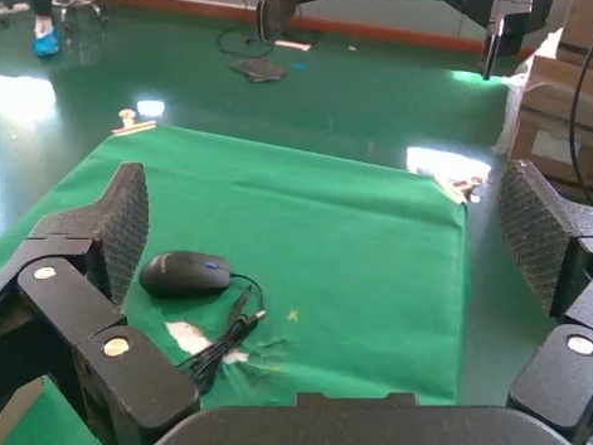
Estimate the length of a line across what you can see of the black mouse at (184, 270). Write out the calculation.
Actual size ≈ 5.3 cm
Edge pixels: (184, 251), (184, 296)
Size in pixels = 296 - 251 = 45 px
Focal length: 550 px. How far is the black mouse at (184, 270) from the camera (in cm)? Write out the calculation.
Distance = focal length * actual size / size in pixels = 550 * 5.3 / 45 = 64.8 cm
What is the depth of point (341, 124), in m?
2.498
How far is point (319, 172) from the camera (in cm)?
87.4
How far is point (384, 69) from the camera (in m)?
2.990
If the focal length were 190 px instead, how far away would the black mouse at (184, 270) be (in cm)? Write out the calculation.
Distance = focal length * actual size / size in pixels = 190 * 5.3 / 45 = 22.4 cm
